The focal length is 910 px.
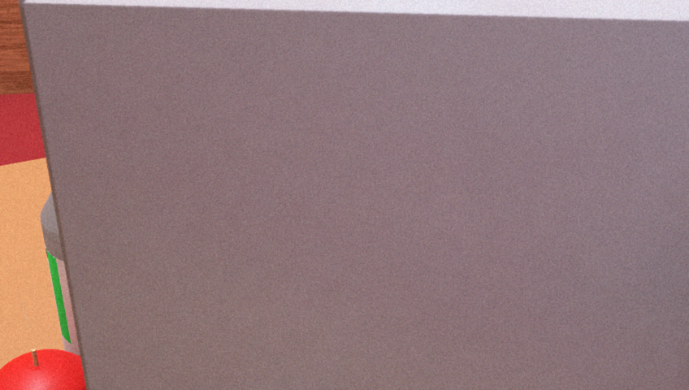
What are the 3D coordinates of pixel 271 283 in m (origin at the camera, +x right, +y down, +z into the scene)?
(-0.020, 0.024, 0.249)

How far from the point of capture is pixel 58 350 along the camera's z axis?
1.672 feet

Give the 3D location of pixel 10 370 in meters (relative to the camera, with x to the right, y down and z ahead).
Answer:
(-0.180, 0.095, 0.489)

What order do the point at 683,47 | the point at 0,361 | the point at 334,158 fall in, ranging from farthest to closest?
1. the point at 0,361
2. the point at 334,158
3. the point at 683,47

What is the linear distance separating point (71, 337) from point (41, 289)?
150mm

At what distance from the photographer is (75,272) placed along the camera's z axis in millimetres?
254

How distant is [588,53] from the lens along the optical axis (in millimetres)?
209

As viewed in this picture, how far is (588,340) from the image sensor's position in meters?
0.246

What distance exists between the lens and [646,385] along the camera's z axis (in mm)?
251

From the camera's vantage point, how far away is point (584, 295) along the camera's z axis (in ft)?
0.785

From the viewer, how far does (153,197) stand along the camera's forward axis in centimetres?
24.0

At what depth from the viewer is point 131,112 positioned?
0.751 feet

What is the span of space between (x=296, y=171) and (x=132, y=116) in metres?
0.044

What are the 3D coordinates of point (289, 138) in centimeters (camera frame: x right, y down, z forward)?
(-1.4, -1.4, 22.7)

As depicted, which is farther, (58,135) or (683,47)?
(58,135)

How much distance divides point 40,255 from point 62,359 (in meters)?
0.234

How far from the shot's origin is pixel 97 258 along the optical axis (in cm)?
25.1

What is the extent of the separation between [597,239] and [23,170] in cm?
71.6

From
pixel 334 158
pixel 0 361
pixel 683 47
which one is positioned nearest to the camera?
pixel 683 47

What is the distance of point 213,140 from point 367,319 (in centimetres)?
6.6

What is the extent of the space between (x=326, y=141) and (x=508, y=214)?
5.0 centimetres
